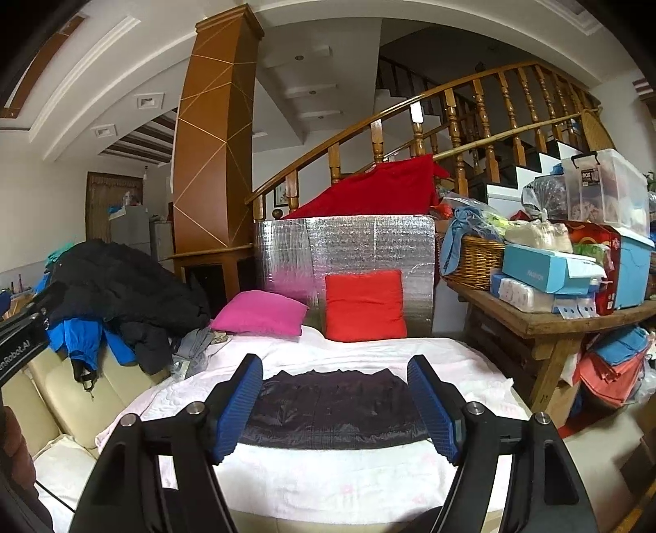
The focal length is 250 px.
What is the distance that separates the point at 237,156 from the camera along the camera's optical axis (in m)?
1.189

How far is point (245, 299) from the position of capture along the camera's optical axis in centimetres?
107.6

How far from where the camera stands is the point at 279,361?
0.925 meters

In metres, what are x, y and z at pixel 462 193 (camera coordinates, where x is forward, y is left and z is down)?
(1.247, -0.755, -0.552)

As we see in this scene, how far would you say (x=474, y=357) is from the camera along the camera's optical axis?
832mm

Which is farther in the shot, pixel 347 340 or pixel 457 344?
pixel 347 340

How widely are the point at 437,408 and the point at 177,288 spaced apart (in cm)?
106.6

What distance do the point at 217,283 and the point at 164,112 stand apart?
270.9 cm

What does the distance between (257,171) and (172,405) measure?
455.2cm

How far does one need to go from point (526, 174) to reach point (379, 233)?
1.089m

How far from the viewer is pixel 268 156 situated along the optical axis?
13.755 feet

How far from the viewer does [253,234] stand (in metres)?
1.360

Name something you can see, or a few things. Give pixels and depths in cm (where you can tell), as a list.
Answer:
- dark folded garment (333,406): 57.9 cm
- red cushion (362,306): 122.2 cm
- pink-white sheet (328,480): 41.3 cm
- pink cushion (258,314): 99.0 cm
- silver foil panel (368,246): 130.1 cm
- cluttered wooden table (553,320)

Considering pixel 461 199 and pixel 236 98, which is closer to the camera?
pixel 461 199

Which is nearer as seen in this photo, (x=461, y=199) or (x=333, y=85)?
(x=461, y=199)

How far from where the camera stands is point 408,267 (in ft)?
4.225

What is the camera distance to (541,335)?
534 mm

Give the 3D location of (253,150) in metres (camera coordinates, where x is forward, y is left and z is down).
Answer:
(4.061, 1.465, -2.605)
